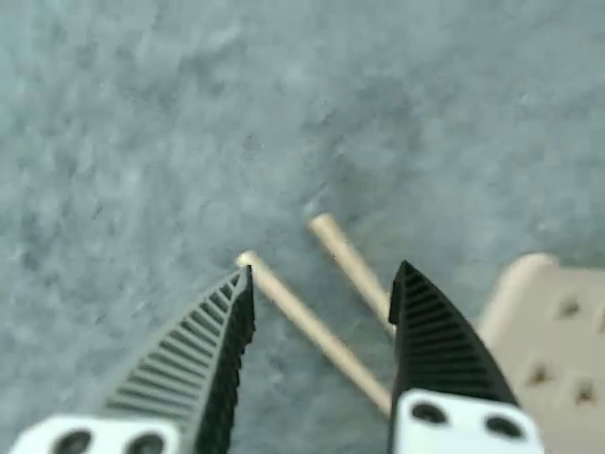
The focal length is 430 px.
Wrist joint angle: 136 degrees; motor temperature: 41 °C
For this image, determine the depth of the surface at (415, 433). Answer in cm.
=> Looks like 7.1 cm.
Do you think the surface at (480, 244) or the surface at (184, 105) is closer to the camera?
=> Going with the surface at (184, 105).
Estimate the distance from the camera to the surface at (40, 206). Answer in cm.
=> I'd estimate 13.3 cm.
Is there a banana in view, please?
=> No, there isn't.
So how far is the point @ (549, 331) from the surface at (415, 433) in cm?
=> 11.0 cm
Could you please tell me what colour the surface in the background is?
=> The surface is a mottled bluish grey.
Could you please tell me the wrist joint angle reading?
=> The wrist joint angle is 136 degrees.
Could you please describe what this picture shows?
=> Two thin, light wooden sticks lie on a mottled grey surface between the ridged black fingers of a gripper, with part of a pale object with holes or dark spots at the right edge.
